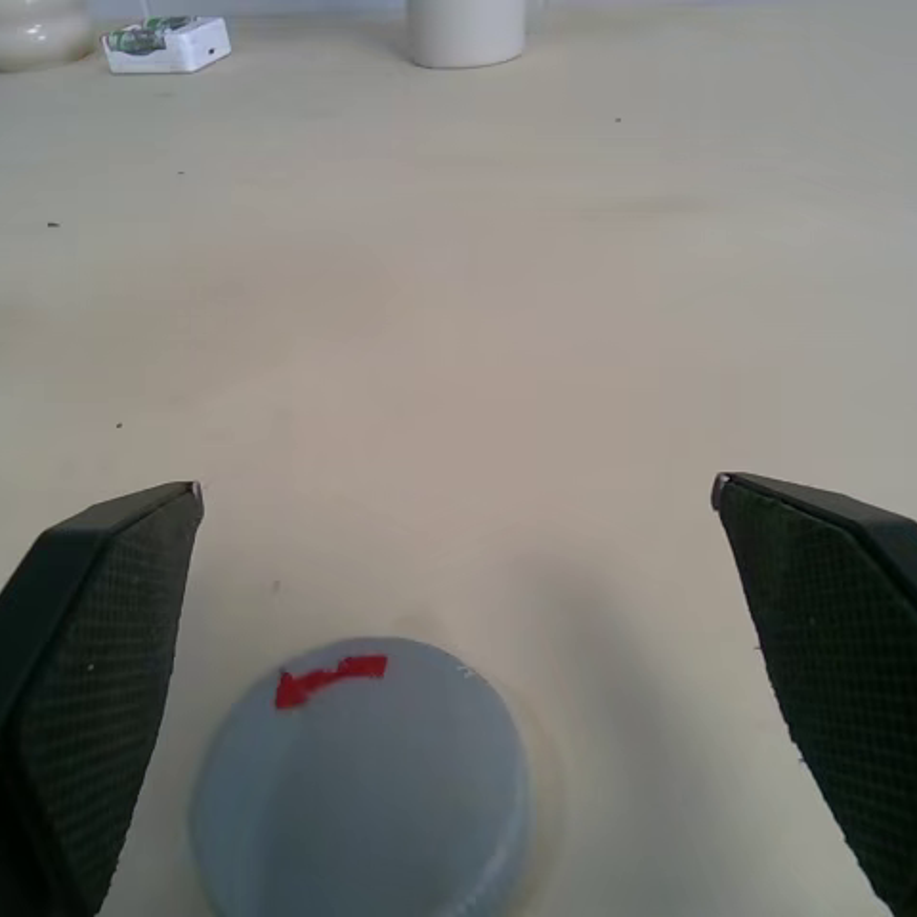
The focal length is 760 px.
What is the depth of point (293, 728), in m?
0.12
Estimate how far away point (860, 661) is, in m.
0.07
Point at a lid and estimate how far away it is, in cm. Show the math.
Position in the image: (362, 772)
Opposite edges: (197, 776), (528, 776)
Span in the image = 528 - 197 = 331 px
True span ≈ 4.9 cm
Distance from the camera = focal length · true span / span in the image = 760 · 4.9 / 331 = 11.3 cm
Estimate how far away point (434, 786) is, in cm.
10.8
